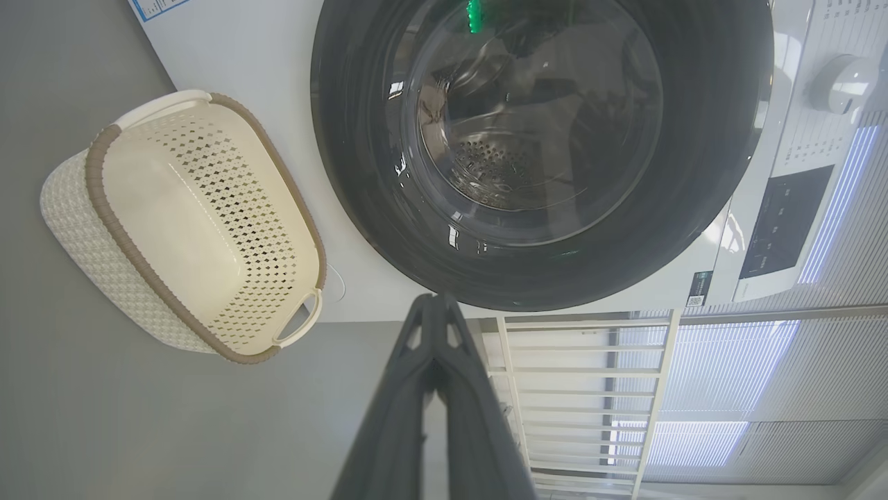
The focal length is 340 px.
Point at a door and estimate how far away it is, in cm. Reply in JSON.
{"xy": [361, 174], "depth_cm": 40.1}
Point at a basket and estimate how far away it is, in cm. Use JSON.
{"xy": [75, 221], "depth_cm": 27.3}
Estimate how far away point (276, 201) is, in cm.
47.0
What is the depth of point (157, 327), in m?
0.344
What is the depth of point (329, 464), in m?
0.659
